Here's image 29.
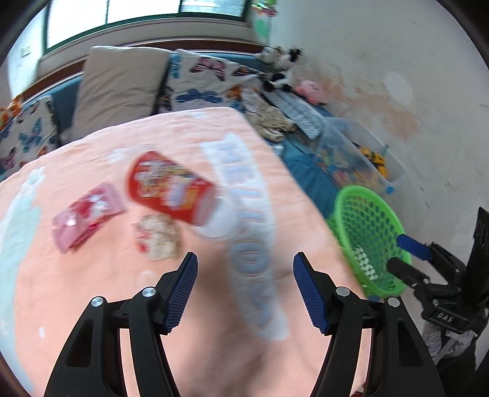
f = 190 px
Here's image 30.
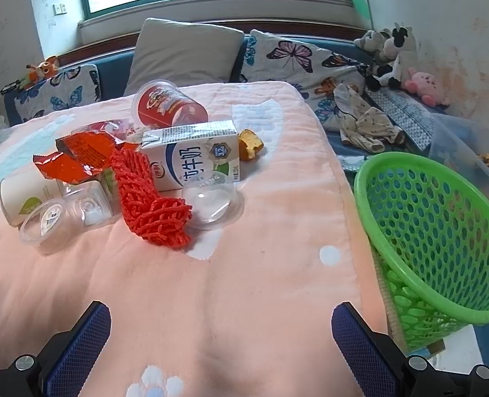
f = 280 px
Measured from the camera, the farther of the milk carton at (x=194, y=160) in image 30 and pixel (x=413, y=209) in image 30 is pixel (x=413, y=209) in image 30.
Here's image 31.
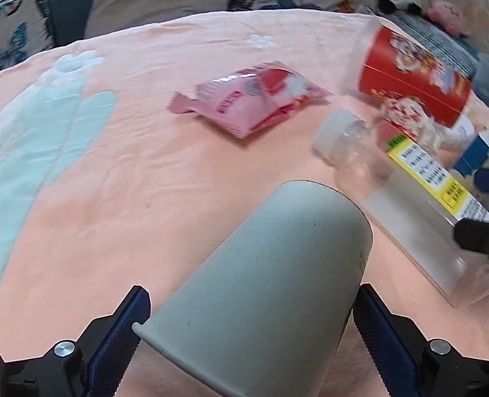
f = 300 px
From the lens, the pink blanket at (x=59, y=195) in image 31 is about 0.202 m away.
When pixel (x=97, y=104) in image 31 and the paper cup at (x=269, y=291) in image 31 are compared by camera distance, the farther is pixel (x=97, y=104) in image 31.
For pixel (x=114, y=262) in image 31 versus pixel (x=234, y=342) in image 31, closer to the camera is pixel (x=234, y=342) in image 31.
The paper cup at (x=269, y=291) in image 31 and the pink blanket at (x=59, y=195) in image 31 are 0.196 m apart.
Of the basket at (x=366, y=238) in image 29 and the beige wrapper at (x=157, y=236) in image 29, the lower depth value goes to the beige wrapper.
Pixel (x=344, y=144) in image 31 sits 0.191 m from the camera.
